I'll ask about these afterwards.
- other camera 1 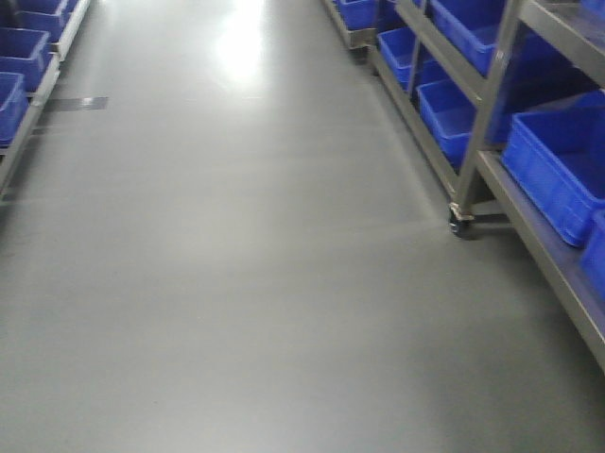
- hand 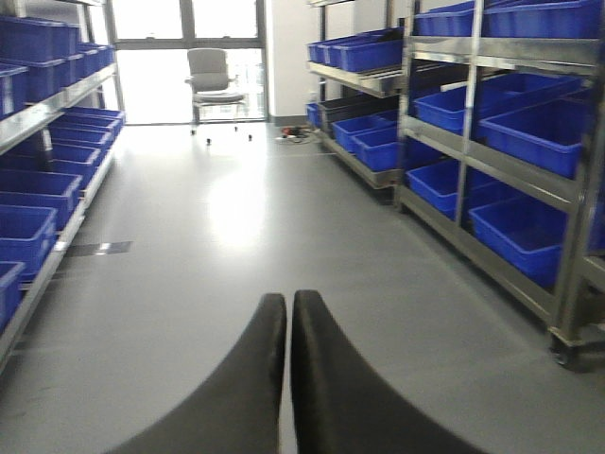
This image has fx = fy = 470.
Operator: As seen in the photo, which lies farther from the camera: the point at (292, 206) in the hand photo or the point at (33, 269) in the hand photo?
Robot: point at (292, 206) in the hand photo
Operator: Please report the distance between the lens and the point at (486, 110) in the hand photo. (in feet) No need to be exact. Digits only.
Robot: 6
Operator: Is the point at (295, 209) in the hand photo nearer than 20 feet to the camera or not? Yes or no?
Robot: yes
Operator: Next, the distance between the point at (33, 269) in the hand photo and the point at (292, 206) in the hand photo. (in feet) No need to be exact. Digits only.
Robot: 5
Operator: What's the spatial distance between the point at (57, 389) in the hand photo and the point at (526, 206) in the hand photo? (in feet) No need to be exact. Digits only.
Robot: 6
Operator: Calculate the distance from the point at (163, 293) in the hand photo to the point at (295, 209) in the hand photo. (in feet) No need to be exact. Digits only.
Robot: 4
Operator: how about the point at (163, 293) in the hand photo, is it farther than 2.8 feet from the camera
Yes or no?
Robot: yes
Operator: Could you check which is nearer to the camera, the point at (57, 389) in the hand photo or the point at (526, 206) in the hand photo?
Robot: point at (57, 389) in the hand photo
